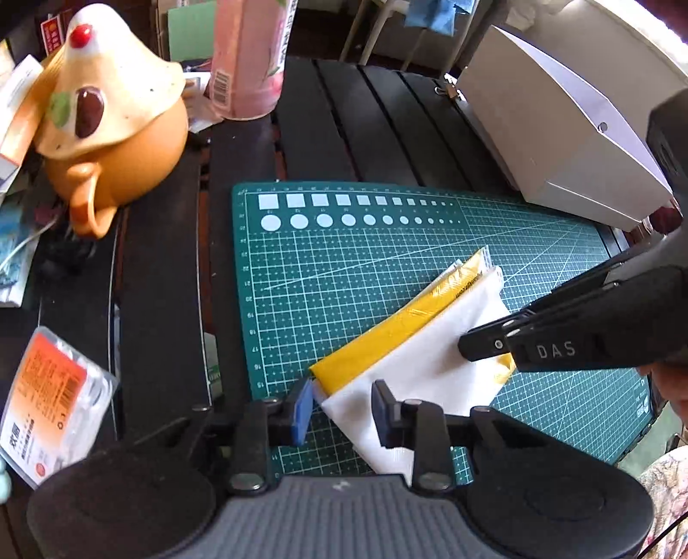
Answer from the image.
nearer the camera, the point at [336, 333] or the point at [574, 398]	The point at [336, 333].
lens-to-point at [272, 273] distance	19 cm.
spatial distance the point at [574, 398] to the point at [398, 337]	18 cm.
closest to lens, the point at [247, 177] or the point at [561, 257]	The point at [247, 177].
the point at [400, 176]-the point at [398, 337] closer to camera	The point at [398, 337].
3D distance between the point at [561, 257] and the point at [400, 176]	19 cm.
